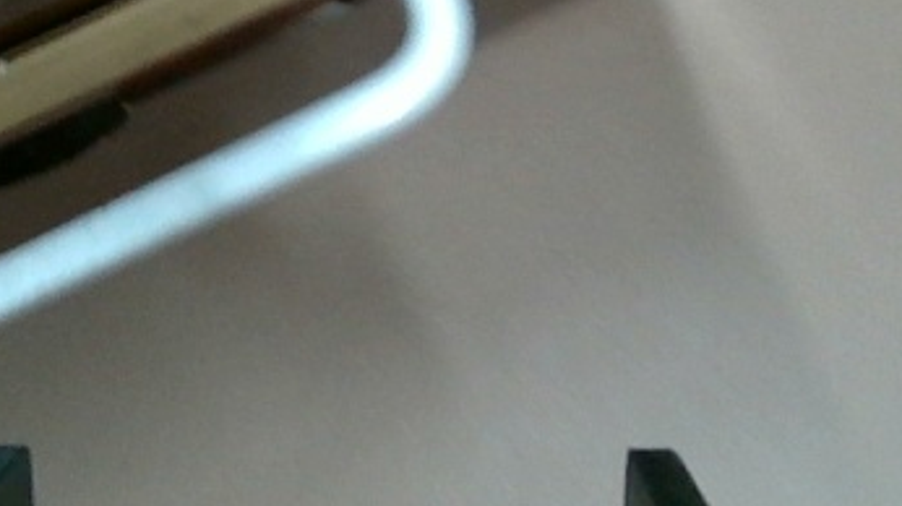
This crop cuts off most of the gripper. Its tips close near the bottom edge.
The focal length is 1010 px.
### Q: lateral offset of the handle seen at [199, 202] from the end effector's fingertips. (in cm)
1.9cm to the left

### The drawer seen at [71, 45] — how much sideways and how much up or down to line up? (in cm)
3.8cm to the left; 7.4cm up

### For the handle seen at [199, 202], give the up-or-down offset from the gripper's boresight in the wrist image. (in cm)
5.1cm up

